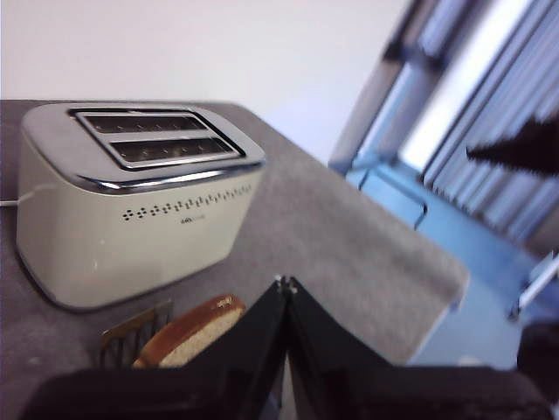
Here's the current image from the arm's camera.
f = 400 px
> Determine whether the rack at (132,328) or the toaster at (132,210) is closer to the camera.
a: the toaster b: the rack
a: the toaster
> The bread at (194,328) is it farther from camera than the spot at (250,345)?
a: No b: Yes
b: Yes
> i need the depth for the spot at (275,59)
a: 0.562 m b: 1.192 m c: 2.530 m
b: 1.192 m
> how far away is the spot at (88,316) from the camera in this shot
a: 0.795 m b: 0.432 m
b: 0.432 m
